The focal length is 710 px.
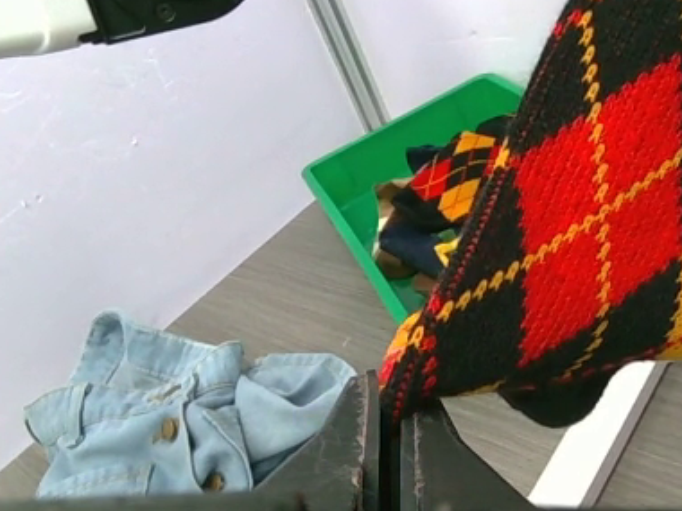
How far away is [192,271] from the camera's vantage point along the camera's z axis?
867 mm

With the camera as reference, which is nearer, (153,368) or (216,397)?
(216,397)

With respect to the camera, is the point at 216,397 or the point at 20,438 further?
the point at 20,438

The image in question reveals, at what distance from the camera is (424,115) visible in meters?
0.804

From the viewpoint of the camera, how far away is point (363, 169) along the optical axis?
809 millimetres

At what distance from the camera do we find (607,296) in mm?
127

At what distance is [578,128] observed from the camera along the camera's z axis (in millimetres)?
126

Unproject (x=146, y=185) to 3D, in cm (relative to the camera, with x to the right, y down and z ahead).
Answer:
(-21.6, -7.7, 81.9)

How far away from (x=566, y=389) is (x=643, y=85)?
6.1 cm

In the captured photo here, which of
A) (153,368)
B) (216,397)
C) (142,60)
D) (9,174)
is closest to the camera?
(216,397)

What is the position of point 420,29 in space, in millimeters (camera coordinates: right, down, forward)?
(96, -266, 849)

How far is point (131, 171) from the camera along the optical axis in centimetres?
80.7

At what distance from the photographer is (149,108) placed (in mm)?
811

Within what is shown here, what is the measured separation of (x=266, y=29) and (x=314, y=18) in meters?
0.073

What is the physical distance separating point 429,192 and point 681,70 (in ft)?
1.671

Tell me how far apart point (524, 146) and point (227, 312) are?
648 mm

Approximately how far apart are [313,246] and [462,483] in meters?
0.704

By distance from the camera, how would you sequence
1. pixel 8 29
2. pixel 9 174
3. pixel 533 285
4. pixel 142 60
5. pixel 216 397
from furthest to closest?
pixel 142 60
pixel 9 174
pixel 216 397
pixel 8 29
pixel 533 285

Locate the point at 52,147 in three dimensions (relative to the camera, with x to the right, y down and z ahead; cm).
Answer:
(-29.1, -10.8, 75.5)

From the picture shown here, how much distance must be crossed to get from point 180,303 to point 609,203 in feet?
2.551

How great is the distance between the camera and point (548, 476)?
1.289 ft

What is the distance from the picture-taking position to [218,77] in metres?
0.854

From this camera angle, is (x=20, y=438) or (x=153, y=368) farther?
(x=20, y=438)
